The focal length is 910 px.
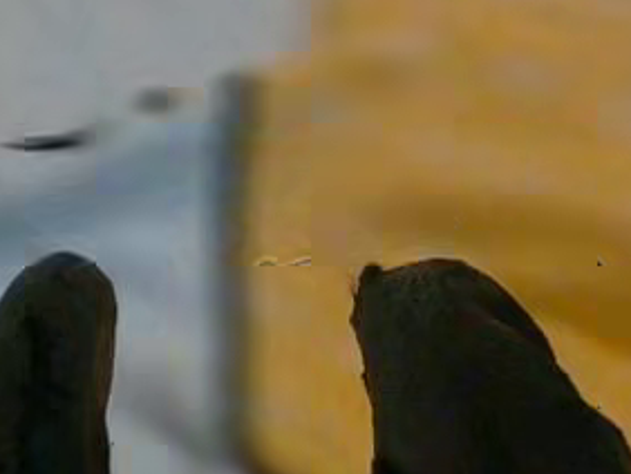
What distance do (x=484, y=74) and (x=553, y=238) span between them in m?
0.060

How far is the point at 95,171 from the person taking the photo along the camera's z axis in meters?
0.238

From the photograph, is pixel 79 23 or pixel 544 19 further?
pixel 79 23

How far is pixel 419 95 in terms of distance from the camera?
23.3 centimetres

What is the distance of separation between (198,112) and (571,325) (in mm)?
108

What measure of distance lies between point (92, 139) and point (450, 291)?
0.553 ft

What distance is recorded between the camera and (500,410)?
0.075 meters

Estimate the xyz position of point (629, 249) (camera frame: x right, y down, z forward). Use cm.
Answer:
(6.0, 0.2, 19.1)

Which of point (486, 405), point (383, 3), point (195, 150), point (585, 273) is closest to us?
point (486, 405)

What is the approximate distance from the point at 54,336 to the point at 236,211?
0.479 feet

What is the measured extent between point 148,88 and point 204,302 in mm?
104

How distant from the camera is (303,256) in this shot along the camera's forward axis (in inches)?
8.47

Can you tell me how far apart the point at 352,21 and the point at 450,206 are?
0.118 m

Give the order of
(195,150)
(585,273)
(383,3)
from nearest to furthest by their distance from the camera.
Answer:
(585,273)
(195,150)
(383,3)

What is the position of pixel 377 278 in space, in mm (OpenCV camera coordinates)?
(7, 5, 107)

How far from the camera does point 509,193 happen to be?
0.684 ft

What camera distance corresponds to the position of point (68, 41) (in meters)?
0.311

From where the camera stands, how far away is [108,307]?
0.097 meters

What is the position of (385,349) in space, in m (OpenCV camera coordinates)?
(0.007, 0.011, 0.094)

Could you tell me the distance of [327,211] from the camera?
0.716 ft

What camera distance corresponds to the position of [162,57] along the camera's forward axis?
1.004ft

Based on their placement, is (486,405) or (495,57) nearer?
(486,405)

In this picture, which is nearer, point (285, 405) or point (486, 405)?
point (486, 405)
